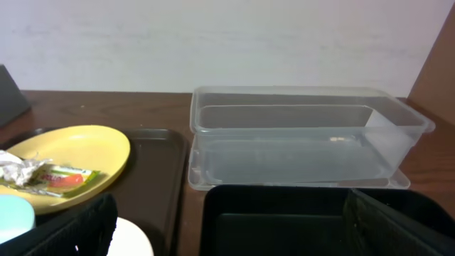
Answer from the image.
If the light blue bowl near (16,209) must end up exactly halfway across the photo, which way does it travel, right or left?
right
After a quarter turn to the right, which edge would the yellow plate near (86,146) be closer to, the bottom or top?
top
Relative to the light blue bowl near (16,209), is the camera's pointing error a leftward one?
no
